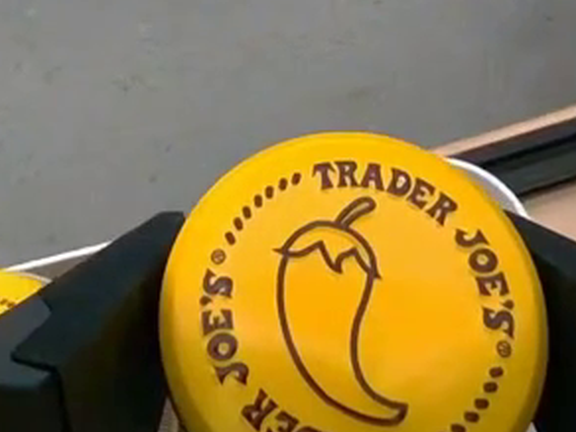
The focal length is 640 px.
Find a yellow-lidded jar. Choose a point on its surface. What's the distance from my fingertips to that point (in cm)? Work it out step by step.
Where the fingertips would meet: pixel (326, 248), depth ≈ 11.0 cm
Yellow-lidded jar: pixel (352, 308), depth ≈ 7.6 cm
Forward = object depth − fingertip depth = 7.6 − 11.0 = -3.4 cm
Right of the fingertips ≈ 0.0 cm
Down from the fingertips ≈ 0.1 cm
Total distance = √(forward² + right² + down²) = √((-3.4)² + 0.0² + 0.1²) = 3.4 cm
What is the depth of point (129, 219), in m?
1.191
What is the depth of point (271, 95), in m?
1.258
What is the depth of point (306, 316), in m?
0.075
